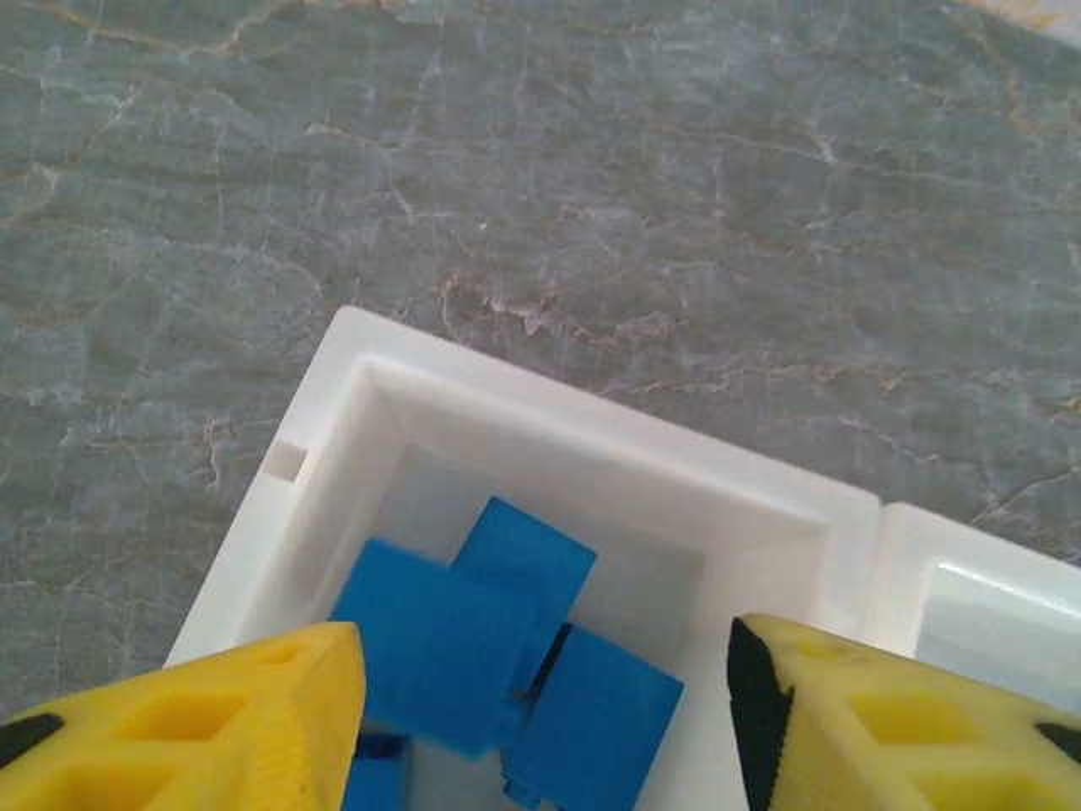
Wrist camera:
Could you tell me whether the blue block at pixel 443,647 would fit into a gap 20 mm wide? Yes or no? no
